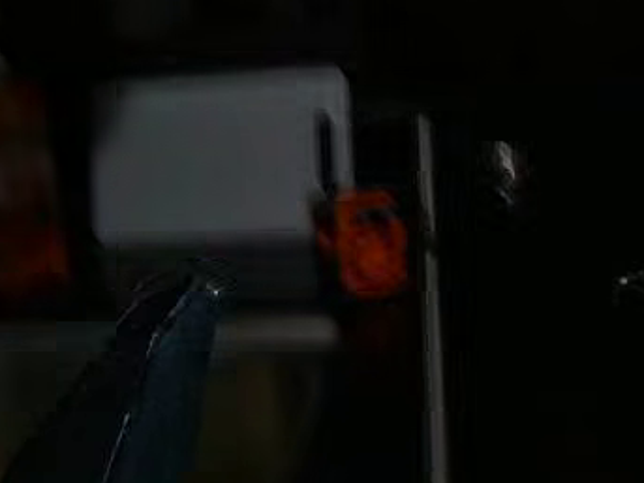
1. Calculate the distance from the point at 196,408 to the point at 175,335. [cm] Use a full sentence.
As the crow flies, the point at 196,408 to the point at 175,335 is 1.3cm.
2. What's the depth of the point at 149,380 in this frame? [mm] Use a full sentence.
From the viewpoint of this photo, the point at 149,380 is 84mm away.
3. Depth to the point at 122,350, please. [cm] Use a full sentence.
The camera is separated from the point at 122,350 by 8.9cm.
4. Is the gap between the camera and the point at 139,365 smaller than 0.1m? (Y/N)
Y
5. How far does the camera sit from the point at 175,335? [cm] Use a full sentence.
The distance between the lens and the point at 175,335 is 9.3cm.
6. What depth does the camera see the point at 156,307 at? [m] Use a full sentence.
The point at 156,307 has a depth from the camera of 0.097m.
